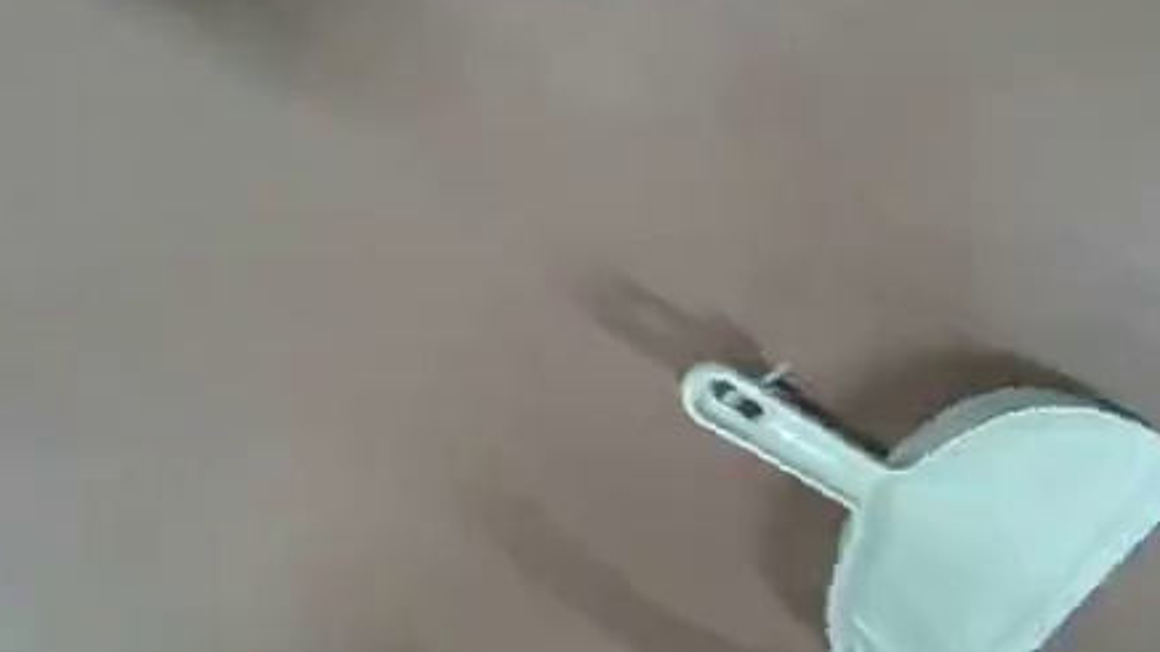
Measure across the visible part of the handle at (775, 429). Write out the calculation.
Physical size ≈ 11.9 cm
Opposite edges: (684, 377), (873, 486)
Size in the image = sqrt((873 - 684)^2 + (486 - 377)^2) = 218 px
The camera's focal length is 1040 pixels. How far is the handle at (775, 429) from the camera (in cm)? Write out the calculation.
Depth = focal length * physical size / size in the image = 1040 * 11.9 / 218 = 56.8 cm
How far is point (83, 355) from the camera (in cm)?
59.9
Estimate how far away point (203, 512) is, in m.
0.626
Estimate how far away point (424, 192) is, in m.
0.565
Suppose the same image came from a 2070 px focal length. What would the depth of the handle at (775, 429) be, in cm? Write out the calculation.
Depth = focal length * physical size / size in the image = 2070 * 11.9 / 218 = 113.0 cm
